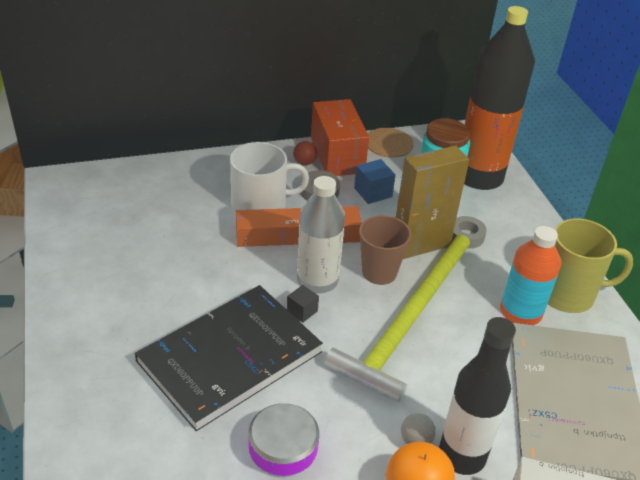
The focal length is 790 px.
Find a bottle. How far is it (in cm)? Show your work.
Position in the image: (320, 238)
Opposite edges: (299, 232), (342, 236)
Apparent size = √((342 − 299)² + (236 − 232)²) = 43 px
Physical size ≈ 6.0 cm
Distance from the camera = focal length × physical size / apparent size = 790 × 6.0 / 43 = 110.2 cm
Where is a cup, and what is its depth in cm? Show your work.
Position in the image: (380, 259)
Opposite edges: (385, 215), (385, 284)
Apparent size = 284 − 215 = 69 px
Physical size ≈ 10.3 cm
Distance from the camera = focal length × physical size / apparent size = 790 × 10.3 / 69 = 117.9 cm
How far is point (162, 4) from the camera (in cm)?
130.1
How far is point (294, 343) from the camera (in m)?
1.071
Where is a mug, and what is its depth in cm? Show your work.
Position in the image: (261, 185)
Opposite edges: (268, 143), (270, 208)
Apparent size = √((270 − 268)² + (208 − 143)²) = 65 px
Physical size ≈ 11.0 cm
Distance from the camera = focal length × physical size / apparent size = 790 × 11.0 / 65 = 133.7 cm
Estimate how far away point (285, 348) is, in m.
1.064
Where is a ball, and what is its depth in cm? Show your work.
Position in the image: (418, 428)
Opposite edges: (401, 428), (434, 428)
Apparent size = 434 − 401 = 33 px
Physical size ≈ 4.0 cm
Distance from the camera = focal length × physical size / apparent size = 790 × 4.0 / 33 = 95.8 cm
